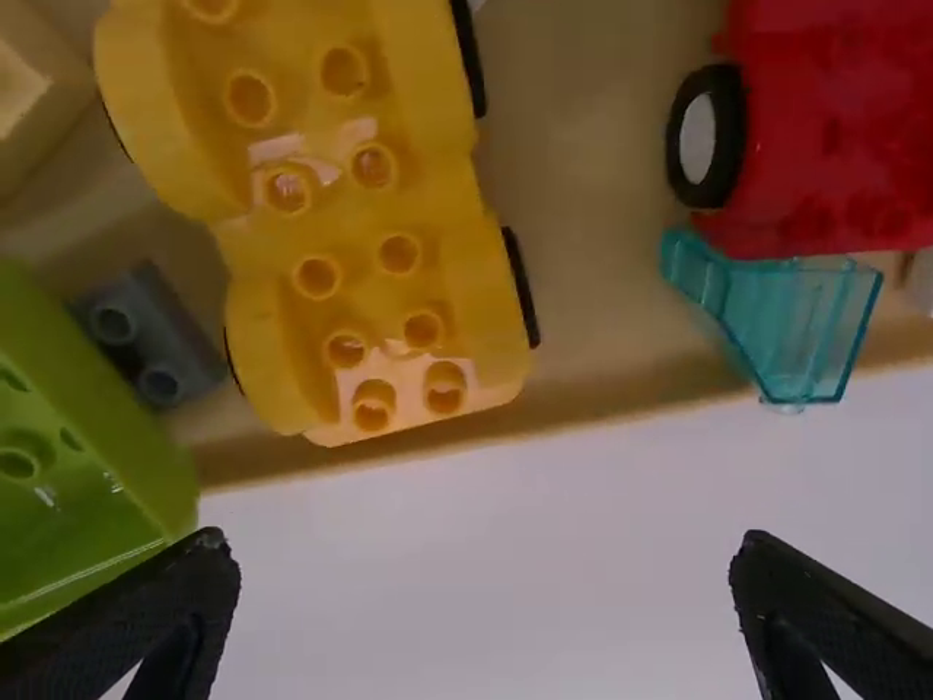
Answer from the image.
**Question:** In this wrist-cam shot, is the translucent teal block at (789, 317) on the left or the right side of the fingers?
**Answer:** From what I can see, right.

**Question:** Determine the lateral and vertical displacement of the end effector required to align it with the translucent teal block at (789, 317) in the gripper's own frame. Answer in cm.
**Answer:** Move 6.4 cm right and 2.8 cm up.

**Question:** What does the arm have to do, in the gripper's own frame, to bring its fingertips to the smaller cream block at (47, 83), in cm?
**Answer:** The gripper should go 7.6 cm left, 7.2 cm up and 4.0 cm forward.

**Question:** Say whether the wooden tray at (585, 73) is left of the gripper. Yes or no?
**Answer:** No.

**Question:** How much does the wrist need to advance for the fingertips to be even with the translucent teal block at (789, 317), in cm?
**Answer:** Roughly 3.9 cm.

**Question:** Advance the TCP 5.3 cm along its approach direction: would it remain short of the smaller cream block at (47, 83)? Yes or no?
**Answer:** No.

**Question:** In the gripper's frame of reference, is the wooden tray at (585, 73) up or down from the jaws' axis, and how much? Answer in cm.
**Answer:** The up/down offset of the wooden tray at (585, 73) from the tool axis, in the gripper's own frame, is 7.4 cm up.

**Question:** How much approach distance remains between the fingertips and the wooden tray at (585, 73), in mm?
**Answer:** 65 mm from the fingertips.

